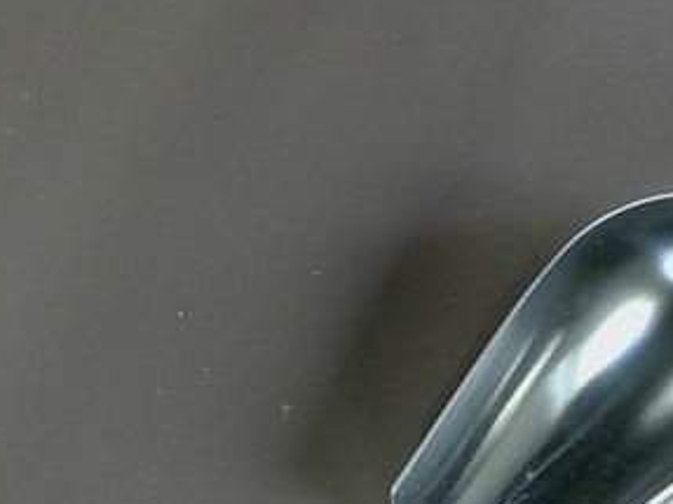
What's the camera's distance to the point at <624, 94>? Maybe 0.340 meters.
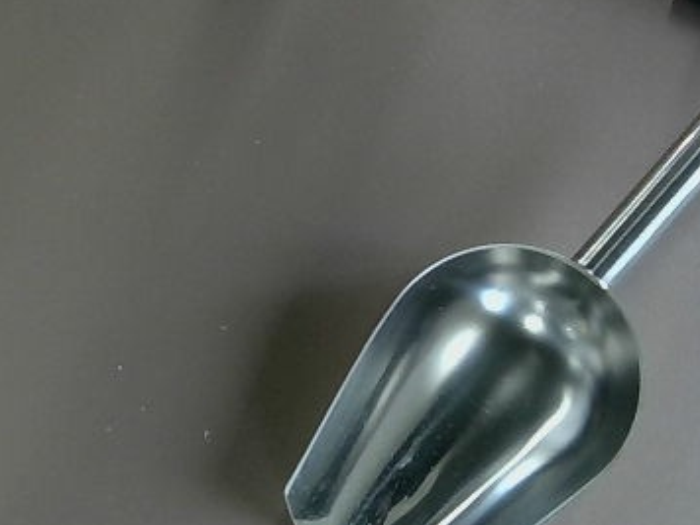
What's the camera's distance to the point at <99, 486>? Maybe 0.357 meters.
